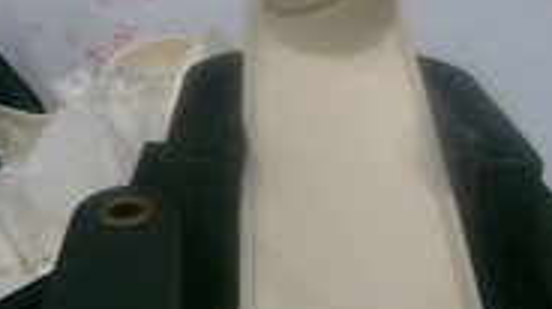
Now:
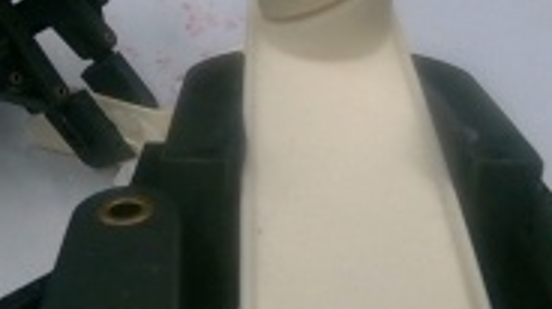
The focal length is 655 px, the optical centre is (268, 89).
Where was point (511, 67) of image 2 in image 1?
[453, 19]
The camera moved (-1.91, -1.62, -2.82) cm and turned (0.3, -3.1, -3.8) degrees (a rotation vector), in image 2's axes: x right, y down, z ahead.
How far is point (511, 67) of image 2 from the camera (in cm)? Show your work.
Match in image 1: (453, 19)
Lens distortion: small
With the camera's turn undone = (453, 19) rotated by (-0.3, 3.1, 3.8) degrees = (496, 35)
Shift in y = 35 - 67 = -32 px
Pixels from centre = 35 - 89 = -54 px
Depth = (focal length * move down - pixels from centre * move ahead) / shift = (655 * (-1.62) - (-54) * (-2.82)) / (-32) = (-1061.1 - 152.28) / (-32) = -1213.38 / (-32) = 37.9 cm
